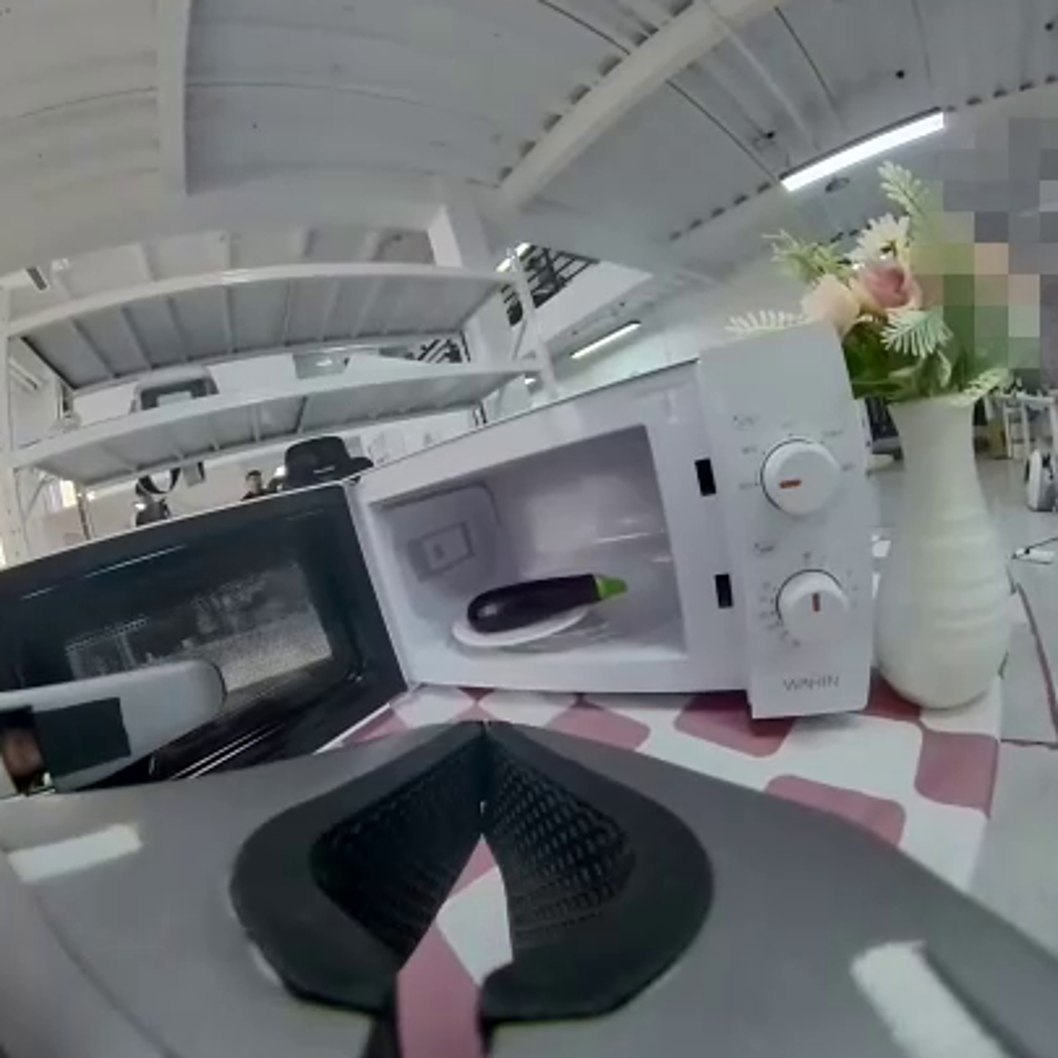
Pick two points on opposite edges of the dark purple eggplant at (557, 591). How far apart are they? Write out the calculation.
Physical size ≈ 14.5 cm
Opposite edges: (468, 622), (607, 575)
Size in pixels = sqrt((607 - 468)^2 + (622 - 575)^2) = 147 px
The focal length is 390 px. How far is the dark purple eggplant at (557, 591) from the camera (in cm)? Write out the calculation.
Distance from the camera = focal length * physical size / size in pixels = 390 * 14.5 / 147 = 38.5 cm
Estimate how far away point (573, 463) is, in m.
0.550
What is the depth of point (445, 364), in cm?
144.3
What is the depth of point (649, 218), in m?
2.749
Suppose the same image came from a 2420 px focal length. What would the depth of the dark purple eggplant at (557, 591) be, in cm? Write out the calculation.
Distance from the camera = focal length * physical size / size in pixels = 2420 * 14.5 / 147 = 238.7 cm
